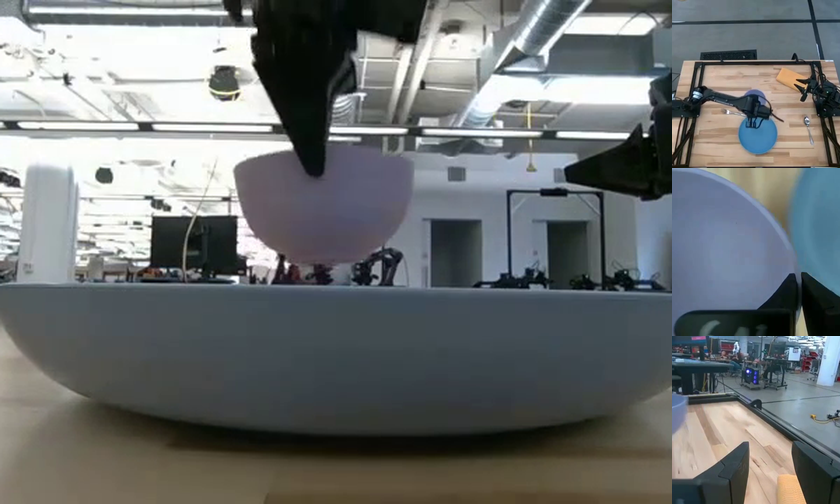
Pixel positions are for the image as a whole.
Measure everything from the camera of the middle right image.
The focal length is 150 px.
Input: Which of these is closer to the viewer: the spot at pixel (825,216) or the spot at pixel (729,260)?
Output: spot at pixel (729,260)
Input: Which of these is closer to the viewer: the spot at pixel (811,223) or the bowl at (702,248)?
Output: bowl at (702,248)
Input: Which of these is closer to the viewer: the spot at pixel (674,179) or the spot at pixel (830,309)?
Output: spot at pixel (830,309)
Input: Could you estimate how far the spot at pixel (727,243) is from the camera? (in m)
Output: 0.141
